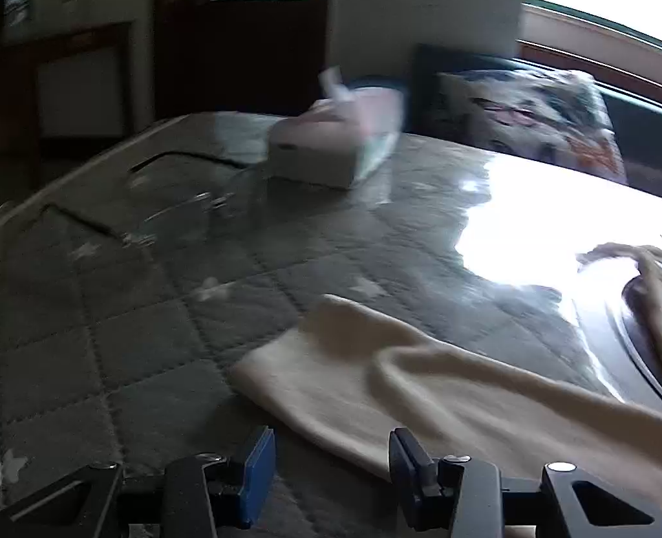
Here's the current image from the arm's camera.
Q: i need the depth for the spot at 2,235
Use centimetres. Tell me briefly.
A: The estimated depth of the spot at 2,235 from the camera is 30.1 cm.
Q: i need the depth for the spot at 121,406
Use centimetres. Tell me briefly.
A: The estimated depth of the spot at 121,406 from the camera is 18.4 cm.
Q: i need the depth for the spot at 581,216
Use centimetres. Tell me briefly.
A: The estimated depth of the spot at 581,216 from the camera is 41.8 cm.
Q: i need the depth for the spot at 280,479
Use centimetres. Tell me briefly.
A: The estimated depth of the spot at 280,479 from the camera is 16.3 cm.
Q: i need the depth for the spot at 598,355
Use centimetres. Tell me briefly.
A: The estimated depth of the spot at 598,355 from the camera is 24.5 cm.
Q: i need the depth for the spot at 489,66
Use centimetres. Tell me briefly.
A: The estimated depth of the spot at 489,66 from the camera is 164.1 cm.
